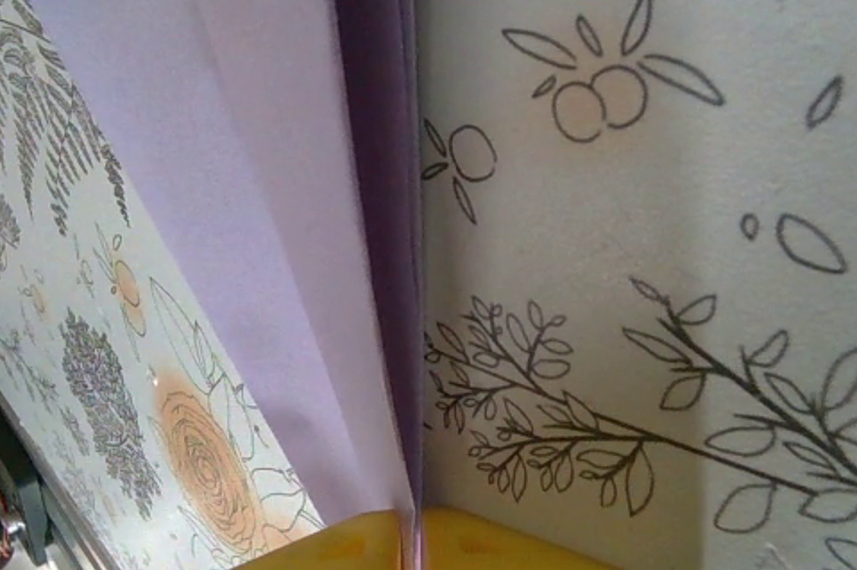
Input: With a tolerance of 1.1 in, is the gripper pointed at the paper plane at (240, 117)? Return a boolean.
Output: False
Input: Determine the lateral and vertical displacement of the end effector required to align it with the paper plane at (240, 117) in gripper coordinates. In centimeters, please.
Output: left: 2.2, up: 5.2
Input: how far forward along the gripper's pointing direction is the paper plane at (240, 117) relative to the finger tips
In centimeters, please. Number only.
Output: 2.1
